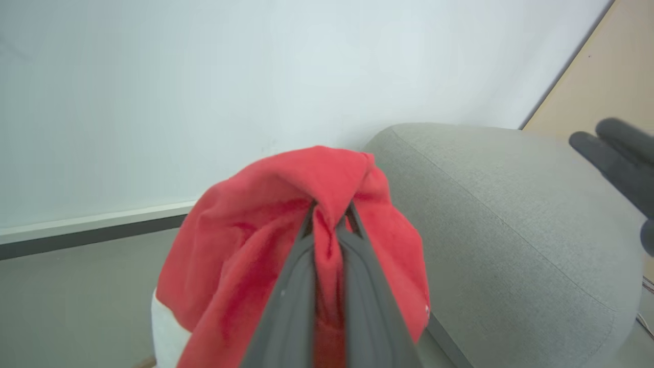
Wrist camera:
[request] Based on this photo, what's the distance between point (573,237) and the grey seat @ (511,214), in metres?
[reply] 0.094 m.
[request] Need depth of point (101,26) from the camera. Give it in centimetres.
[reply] 29.1 cm.
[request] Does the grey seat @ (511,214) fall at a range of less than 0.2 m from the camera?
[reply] No.
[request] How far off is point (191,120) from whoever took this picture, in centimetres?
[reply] 42.7 cm.
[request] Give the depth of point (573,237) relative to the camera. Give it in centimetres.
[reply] 36.8 cm.
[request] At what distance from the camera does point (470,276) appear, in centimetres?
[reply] 40.5 cm.
